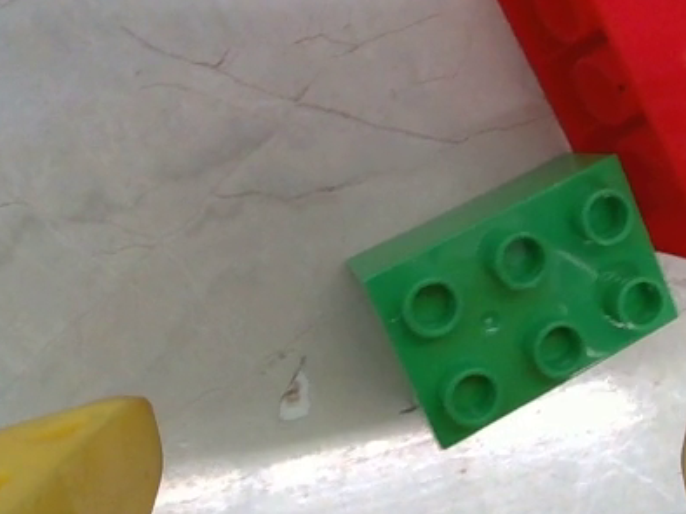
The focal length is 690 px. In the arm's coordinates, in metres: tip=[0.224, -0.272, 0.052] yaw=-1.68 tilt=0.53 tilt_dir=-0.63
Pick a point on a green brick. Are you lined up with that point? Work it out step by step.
Green brick: pixel (511, 298)
Going straight down, the gripper lands at: (369, 369)
Gap right in the image ≈ 0.019 m
Gap up in the image ≈ 0.016 m
Image right, in the arm's axes = (cos(yaw), sin(yaw)) = (cos(-1.68), sin(-1.68)) = (-0.109, -0.994)
Image up, in the arm's axes = (-sin(yaw), cos(yaw)) = (0.994, -0.109)
Move = gap right × image right + gap up × image up = 0.019 × (-0.109, -0.994) + 0.016 × (0.994, -0.109) = (0.014, -0.021) m
New position = tip + move = (0.224, -0.272) + (0.014, -0.021) = (0.238, -0.293) m
Distance to move = √(0.014² + (-0.021)²) = 0.025 m
Lined up (within 0.02 m)? 0.025 ≥ 0.02, so no
